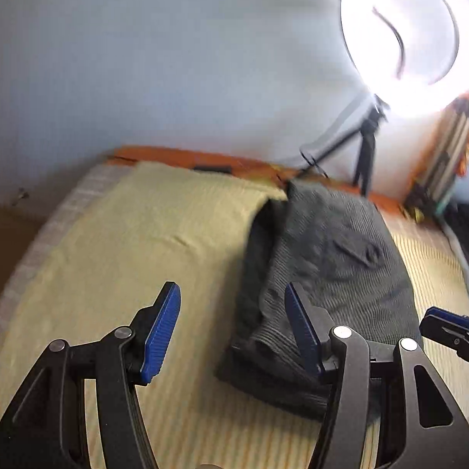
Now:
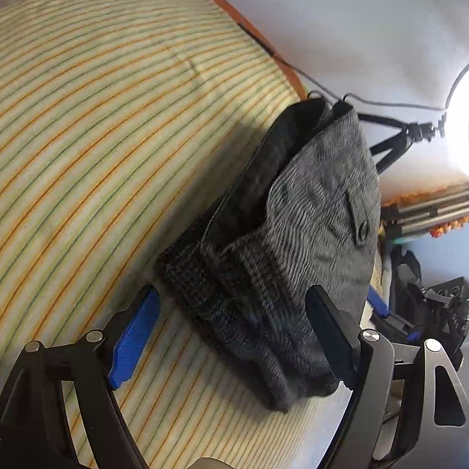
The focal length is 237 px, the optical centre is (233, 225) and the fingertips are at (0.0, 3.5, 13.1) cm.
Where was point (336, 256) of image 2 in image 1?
[353, 294]
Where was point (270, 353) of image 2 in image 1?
[310, 395]
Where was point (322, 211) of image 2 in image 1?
[318, 276]
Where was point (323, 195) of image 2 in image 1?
[312, 265]
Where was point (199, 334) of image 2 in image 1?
[262, 400]
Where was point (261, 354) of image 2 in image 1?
[303, 398]
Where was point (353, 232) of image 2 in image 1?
[362, 263]
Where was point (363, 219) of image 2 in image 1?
[366, 246]
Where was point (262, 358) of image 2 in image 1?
[305, 400]
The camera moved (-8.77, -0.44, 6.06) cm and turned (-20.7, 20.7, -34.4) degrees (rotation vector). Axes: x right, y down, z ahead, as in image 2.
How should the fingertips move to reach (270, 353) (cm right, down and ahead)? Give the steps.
Same point in image 1: (310, 395)
Lens distortion: too large to triangulate
Depth by eye ≈ 12.5 cm
Right of the camera ≈ 2.2 cm
Down from the camera ≈ 7.7 cm
Offset = (right, down, depth) - fingertips = (2.2, 7.7, 12.5) - (0.0, 3.5, 13.1) = (2.2, 4.2, -0.6) cm
Between the fingers? no
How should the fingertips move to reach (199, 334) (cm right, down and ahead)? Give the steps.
Same point in image 1: (262, 400)
Lens distortion: too large to triangulate
Depth by eye ≈ 12.6 cm
Right of the camera ≈ -2.0 cm
Down from the camera ≈ 6.3 cm
Offset = (right, down, depth) - fingertips = (-2.0, 6.3, 12.6) - (0.0, 3.5, 13.1) = (-2.0, 2.8, -0.5) cm
Between the fingers? no
